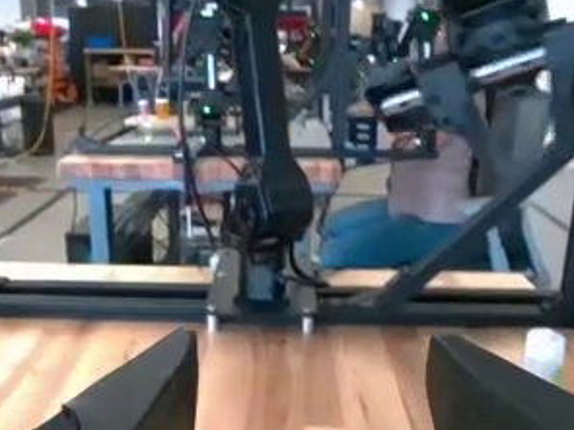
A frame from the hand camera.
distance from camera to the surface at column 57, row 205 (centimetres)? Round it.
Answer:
Roughly 433 cm.
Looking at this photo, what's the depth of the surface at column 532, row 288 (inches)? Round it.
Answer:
31 in or so.
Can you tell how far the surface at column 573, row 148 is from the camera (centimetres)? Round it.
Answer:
I'd say 66 cm.
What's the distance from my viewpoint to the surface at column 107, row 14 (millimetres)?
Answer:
4899 mm or so.
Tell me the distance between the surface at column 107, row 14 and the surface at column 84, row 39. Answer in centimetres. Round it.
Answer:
approx 26 cm
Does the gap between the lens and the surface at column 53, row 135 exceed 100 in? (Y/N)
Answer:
Y
